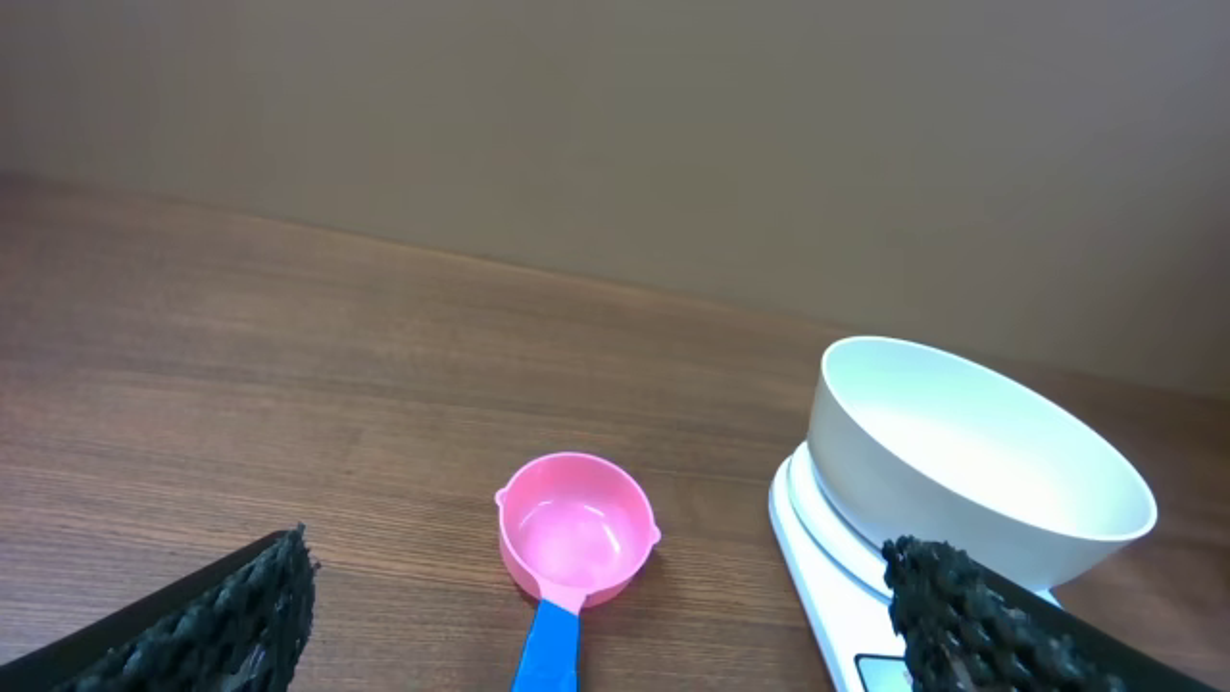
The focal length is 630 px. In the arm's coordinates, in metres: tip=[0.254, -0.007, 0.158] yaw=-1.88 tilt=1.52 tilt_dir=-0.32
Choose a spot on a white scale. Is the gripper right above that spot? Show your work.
White scale: at (835, 564)
Going straight down, the gripper lands: below the image
Error right in the image: about 0.149 m
Error up in the image: about 0.160 m
Image right, in the arm's axes = (cos(yaw), sin(yaw)) = (cos(-1.88), sin(-1.88)) = (-0.304, -0.953)
Image up, in the arm's axes = (-sin(yaw), cos(yaw)) = (0.953, -0.304)
Move = error right * image right + error up * image up = 0.149 * (-0.304, -0.953) + 0.160 * (0.953, -0.304) = (0.107, -0.191) m
Target = tip + move = (0.254, -0.007) + (0.107, -0.191) = (0.361, -0.198) m
Length of the move = sqrt(0.107^2 + (-0.191)^2) = 0.219 m
Lined up (within 0.02 m)? 0.219 >= 0.02, so no
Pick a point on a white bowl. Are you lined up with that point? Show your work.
White bowl: at (958, 462)
Going straight down, the gripper lands: below the image
Error right in the image: about 0.251 m
Error up in the image: about 0.245 m
Image right, in the arm's axes = (cos(yaw), sin(yaw)) = (cos(-1.88), sin(-1.88)) = (-0.304, -0.953)
Image up, in the arm's axes = (-sin(yaw), cos(yaw)) = (0.953, -0.304)
Move = error right * image right + error up * image up = 0.251 * (-0.304, -0.953) + 0.245 * (0.953, -0.304) = (0.157, -0.314) m
Target = tip + move = (0.254, -0.007) + (0.157, -0.314) = (0.411, -0.321) m
Length of the move = sqrt(0.157^2 + (-0.314)^2) = 0.351 m
Lined up (within 0.02 m)? 0.351 >= 0.02, so no
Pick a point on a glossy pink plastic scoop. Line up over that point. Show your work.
Glossy pink plastic scoop: at (579, 529)
Going straight down, the gripper lands: below the image
Error right in the image: about 0.018 m
Error up in the image: about 0.168 m
Image right, in the arm's axes = (cos(yaw), sin(yaw)) = (cos(-1.88), sin(-1.88)) = (-0.304, -0.953)
Image up, in the arm's axes = (-sin(yaw), cos(yaw)) = (0.953, -0.304)
Move = error right * image right + error up * image up = 0.018 * (-0.304, -0.953) + 0.168 * (0.953, -0.304) = (0.155, -0.068) m
Target = tip + move = (0.254, -0.007) + (0.155, -0.068) = (0.409, -0.075) m
Length of the move = sqrt(0.155^2 + (-0.068)^2) = 0.169 m
Lined up before the move (within 0.02 m)? 0.169 >= 0.02, so no
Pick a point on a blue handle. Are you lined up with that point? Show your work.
Blue handle: at (548, 656)
Going straight down, the gripper lands: below the image
Error right in the image: about 0.007 m
Error up in the image: about 0.085 m
Image right, in the arm's axes = (cos(yaw), sin(yaw)) = (cos(-1.88), sin(-1.88)) = (-0.304, -0.953)
Image up, in the arm's axes = (-sin(yaw), cos(yaw)) = (0.953, -0.304)
Move = error right * image right + error up * image up = 0.007 * (-0.304, -0.953) + 0.085 * (0.953, -0.304) = (0.079, -0.033) m
Target = tip + move = (0.254, -0.007) + (0.079, -0.033) = (0.333, -0.040) m
Length of the move = sqrt(0.079^2 + (-0.033)^2) = 0.086 m
Lined up (within 0.02 m)? 0.086 >= 0.02, so no
